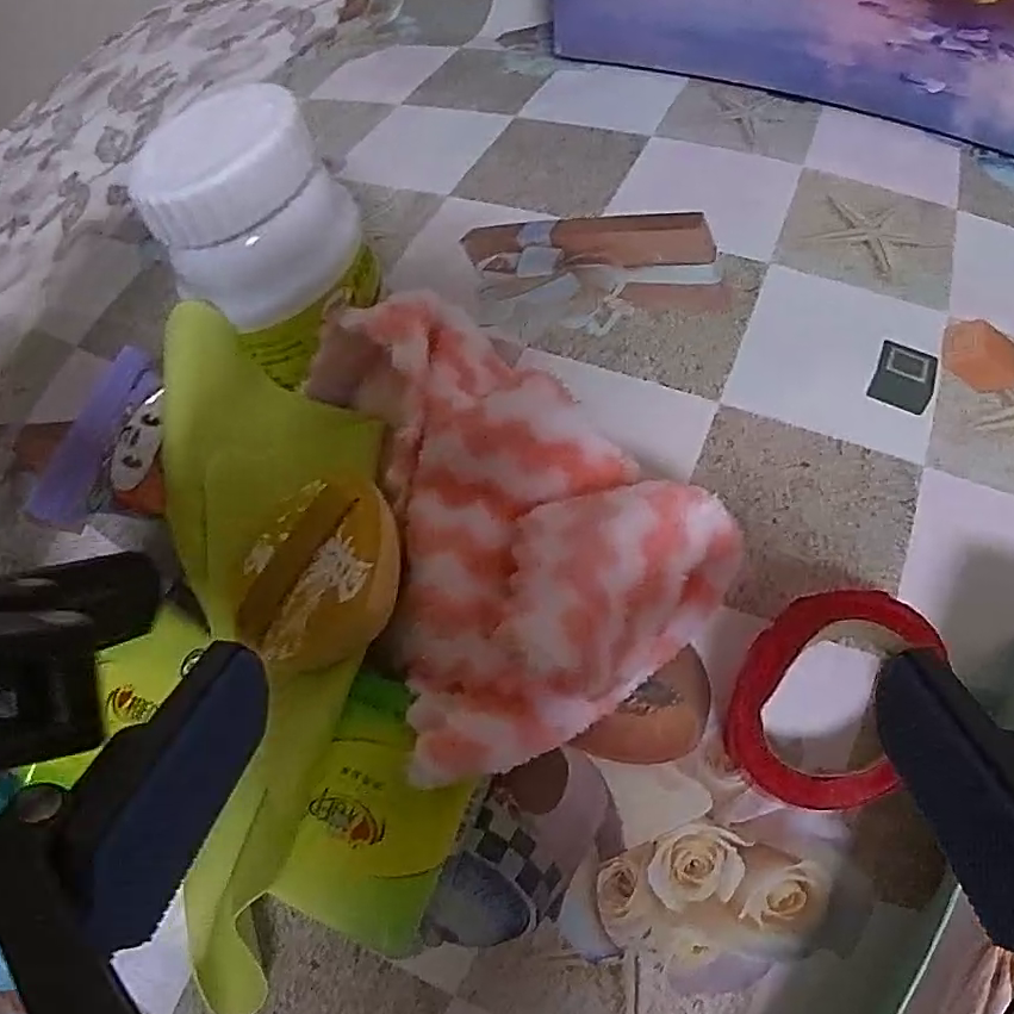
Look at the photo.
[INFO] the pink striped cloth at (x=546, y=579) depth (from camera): 0.150 m
